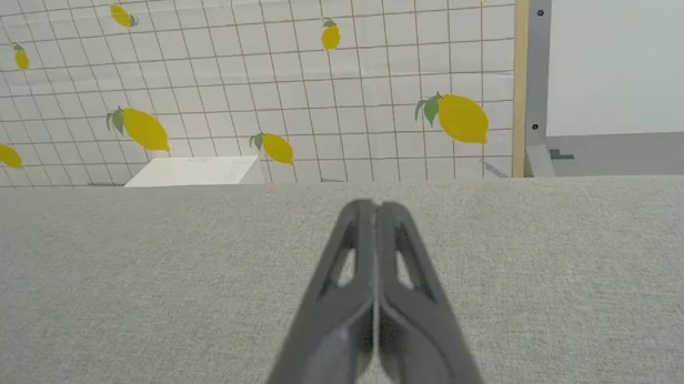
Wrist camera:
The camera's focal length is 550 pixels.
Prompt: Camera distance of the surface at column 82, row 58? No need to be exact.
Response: 0.99 m.

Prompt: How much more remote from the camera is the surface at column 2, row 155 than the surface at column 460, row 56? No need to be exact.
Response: 0.32 m.

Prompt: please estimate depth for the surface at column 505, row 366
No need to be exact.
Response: 0.25 m.

